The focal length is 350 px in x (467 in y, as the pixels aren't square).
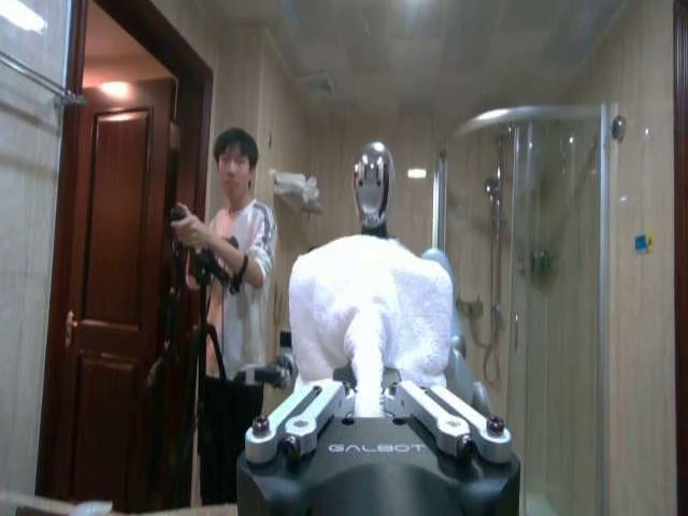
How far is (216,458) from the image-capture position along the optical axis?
1.48 metres

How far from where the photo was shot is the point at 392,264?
242 mm

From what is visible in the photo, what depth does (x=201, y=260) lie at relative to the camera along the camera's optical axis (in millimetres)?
1344

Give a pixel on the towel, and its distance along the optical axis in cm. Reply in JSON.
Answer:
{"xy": [372, 316], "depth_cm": 20.8}

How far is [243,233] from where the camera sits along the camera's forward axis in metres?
1.56

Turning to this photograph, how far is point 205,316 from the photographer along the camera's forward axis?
1.48 metres

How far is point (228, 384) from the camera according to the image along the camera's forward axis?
1.49 meters

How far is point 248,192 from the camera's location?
5.307 ft

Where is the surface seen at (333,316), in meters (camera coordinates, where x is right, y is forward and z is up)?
(-0.012, 0.221, -0.026)

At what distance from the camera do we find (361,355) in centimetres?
19.1
